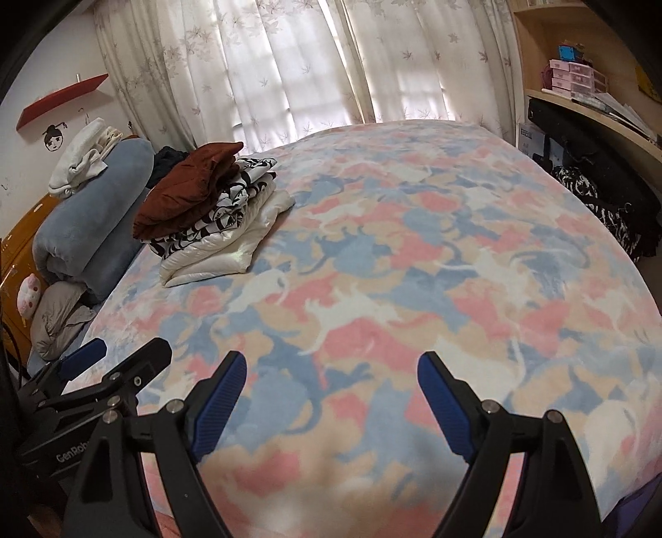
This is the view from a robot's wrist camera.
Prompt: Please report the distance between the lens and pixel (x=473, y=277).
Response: About 35.8 cm from the camera.

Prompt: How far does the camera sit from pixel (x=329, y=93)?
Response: I'd estimate 106.1 cm.

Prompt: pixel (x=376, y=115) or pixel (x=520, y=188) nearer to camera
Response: Pretty sure it's pixel (x=520, y=188).

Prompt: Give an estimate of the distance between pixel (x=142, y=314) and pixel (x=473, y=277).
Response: They're about 70.4 cm apart.

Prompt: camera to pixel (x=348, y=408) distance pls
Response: I'd estimate 26.1 cm.

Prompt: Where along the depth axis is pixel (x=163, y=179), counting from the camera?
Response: It's about 49.3 cm away.

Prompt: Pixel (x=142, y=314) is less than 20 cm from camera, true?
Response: no

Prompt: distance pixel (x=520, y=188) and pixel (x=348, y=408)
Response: My estimate is 63.7 cm.

